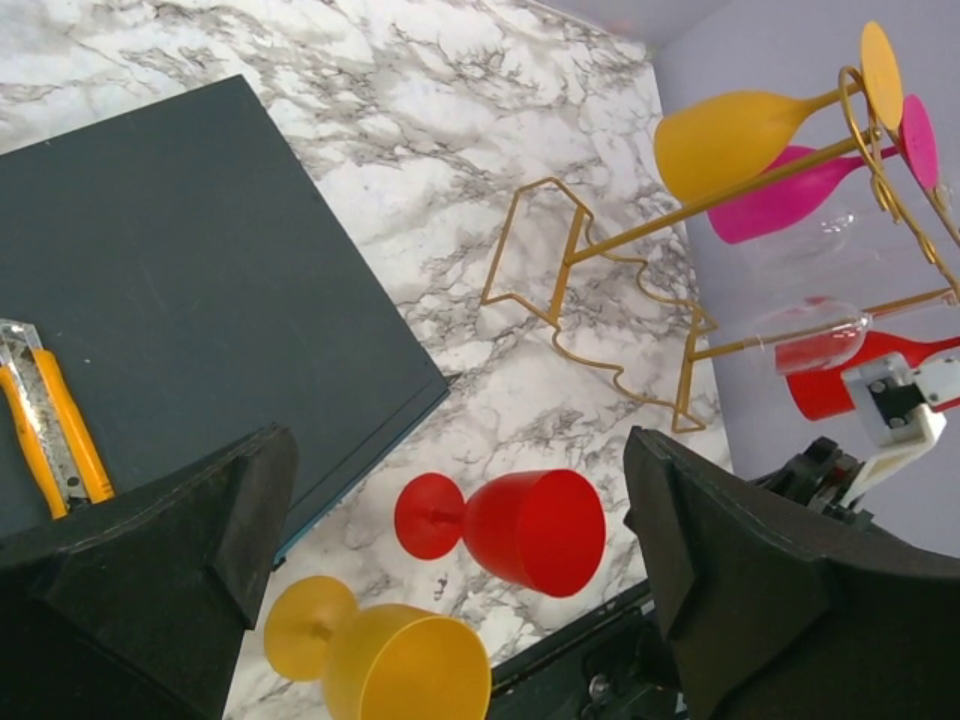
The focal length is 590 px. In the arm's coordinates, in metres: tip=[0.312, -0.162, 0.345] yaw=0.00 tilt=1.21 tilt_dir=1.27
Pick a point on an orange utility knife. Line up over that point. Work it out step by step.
Orange utility knife: at (62, 456)
Going straight down, the gripper lands at: (172, 481)
Error right in the image ~ -0.067 m
Error up in the image ~ 0.009 m
Image right, in the arm's axes = (cos(yaw), sin(yaw)) = (cos(0.00), sin(0.00)) = (1.000, 0.000)
Image up, in the arm's axes = (-sin(yaw), cos(yaw)) = (0.000, 1.000)
Move = error right * image right + error up * image up = -0.067 * (1.000, 0.000) + 0.009 * (0.000, 1.000) = (-0.067, 0.009) m
New position = tip + move = (0.312, -0.162) + (-0.067, 0.009) = (0.245, -0.153) m
Length of the move = sqrt((-0.067)**2 + 0.009**2) = 0.068 m
Lined up to begin with (within 0.02 m)? 0.068 >= 0.02, so no
